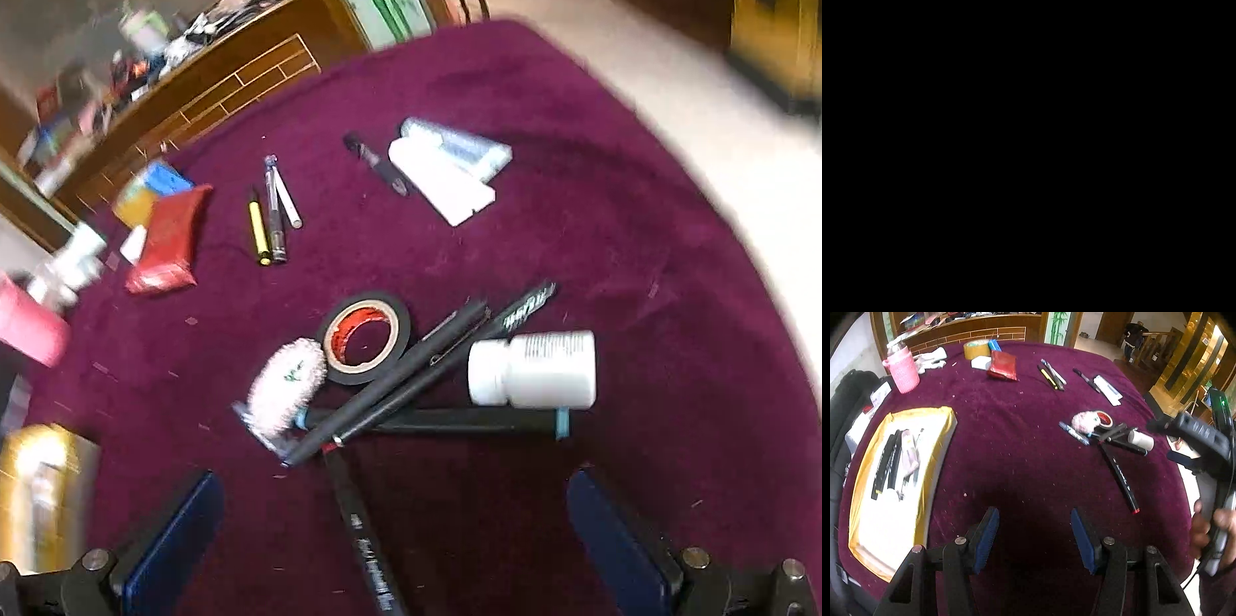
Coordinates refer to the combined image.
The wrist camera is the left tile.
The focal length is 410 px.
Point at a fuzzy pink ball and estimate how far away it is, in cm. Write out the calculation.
Position in the image: (290, 391)
Edge pixels: (255, 429), (316, 341)
Size in pixels = √((316 - 255)² + (429 - 341)²) = 107 px
Real size ≈ 6.2 cm
Depth = focal length × real size / size in pixels = 410 × 6.2 / 107 = 23.8 cm
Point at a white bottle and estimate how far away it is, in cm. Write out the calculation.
Position in the image: (534, 368)
Edge pixels: (530, 333), (533, 409)
Size in pixels = √((533 - 530)² + (409 - 333)²) = 76 px
Real size ≈ 3.4 cm
Depth = focal length × real size / size in pixels = 410 × 3.4 / 76 = 18.3 cm
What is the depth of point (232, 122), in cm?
54.3
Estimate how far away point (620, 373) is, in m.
0.18
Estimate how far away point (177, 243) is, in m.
0.38
